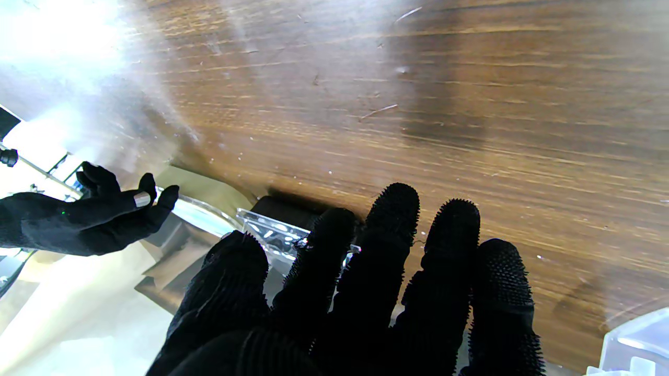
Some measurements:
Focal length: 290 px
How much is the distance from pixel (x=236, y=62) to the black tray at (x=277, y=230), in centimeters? 15.9 cm or so.
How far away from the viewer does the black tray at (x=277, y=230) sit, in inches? It's 11.0 in away.
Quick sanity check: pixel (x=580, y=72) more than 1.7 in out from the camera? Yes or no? yes
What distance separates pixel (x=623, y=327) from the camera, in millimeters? I'd estimate 208 mm.
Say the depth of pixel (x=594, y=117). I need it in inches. Its depth is about 3.9 in.
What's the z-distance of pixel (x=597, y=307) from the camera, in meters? It's roughly 0.207 m from the lens.
